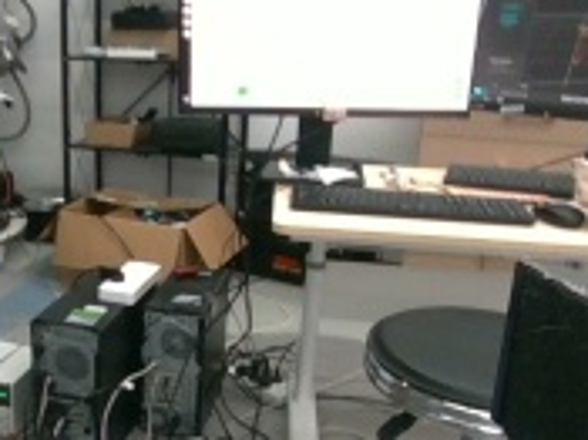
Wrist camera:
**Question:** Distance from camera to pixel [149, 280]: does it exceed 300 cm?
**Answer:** no

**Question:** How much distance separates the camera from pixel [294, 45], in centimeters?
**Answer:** around 162.0 cm

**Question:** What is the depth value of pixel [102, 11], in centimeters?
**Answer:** around 323.7 cm

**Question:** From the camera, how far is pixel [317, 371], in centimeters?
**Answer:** around 222.6 cm

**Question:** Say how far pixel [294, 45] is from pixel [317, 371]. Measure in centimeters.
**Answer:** around 102.4 cm

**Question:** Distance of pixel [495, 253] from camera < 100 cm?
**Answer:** no

